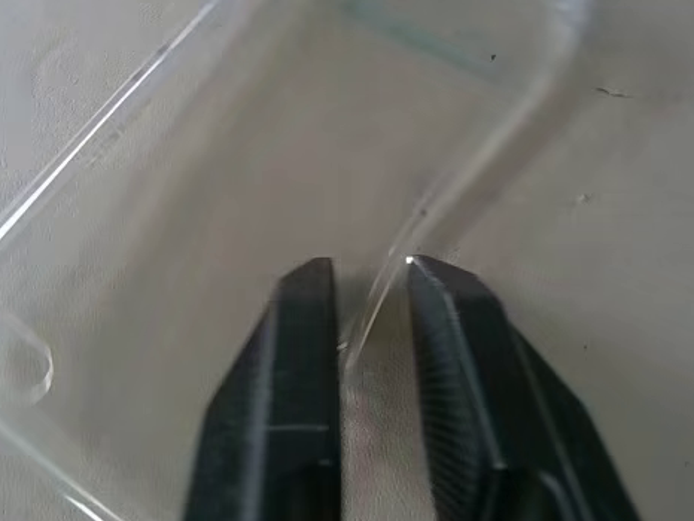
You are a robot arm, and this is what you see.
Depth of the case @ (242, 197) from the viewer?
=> 108 mm
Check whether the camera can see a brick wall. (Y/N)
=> N
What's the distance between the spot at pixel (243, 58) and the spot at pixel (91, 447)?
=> 77 mm
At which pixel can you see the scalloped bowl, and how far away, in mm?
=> no scalloped bowl in view
